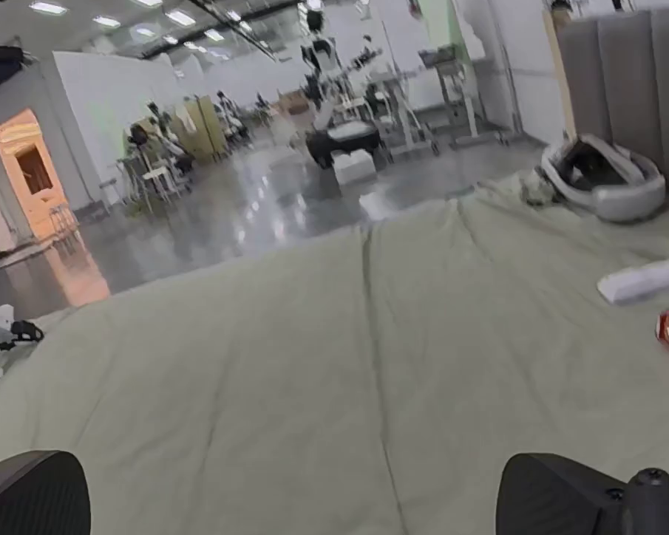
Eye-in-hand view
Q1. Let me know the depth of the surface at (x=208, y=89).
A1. 6.63 metres

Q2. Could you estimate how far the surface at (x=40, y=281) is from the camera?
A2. 3.81 metres

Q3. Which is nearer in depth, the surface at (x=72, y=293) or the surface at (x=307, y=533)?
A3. the surface at (x=307, y=533)

